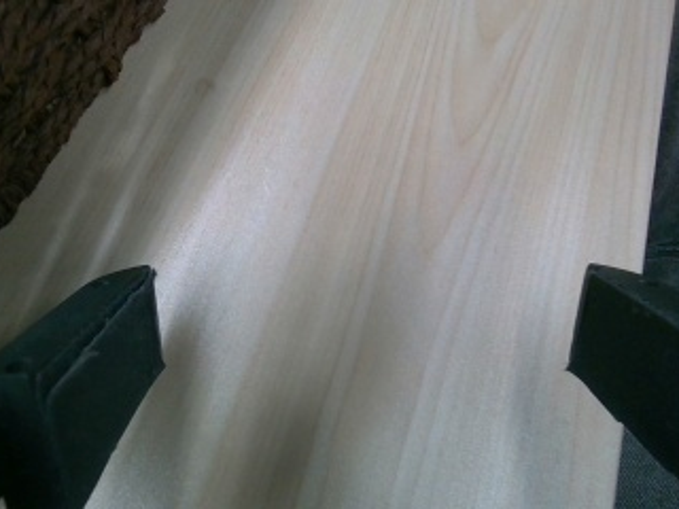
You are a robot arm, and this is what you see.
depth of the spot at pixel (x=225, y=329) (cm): 11.8
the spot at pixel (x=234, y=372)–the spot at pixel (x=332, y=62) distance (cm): 10.0
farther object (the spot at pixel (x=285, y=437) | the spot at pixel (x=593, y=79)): spot at pixel (x=593, y=79)
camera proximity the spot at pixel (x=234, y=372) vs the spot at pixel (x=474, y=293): spot at pixel (x=234, y=372)
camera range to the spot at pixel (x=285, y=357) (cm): 11.9
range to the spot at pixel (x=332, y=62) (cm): 14.8
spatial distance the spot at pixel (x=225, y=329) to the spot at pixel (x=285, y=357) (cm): 1.7
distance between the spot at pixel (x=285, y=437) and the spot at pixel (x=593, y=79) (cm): 16.3
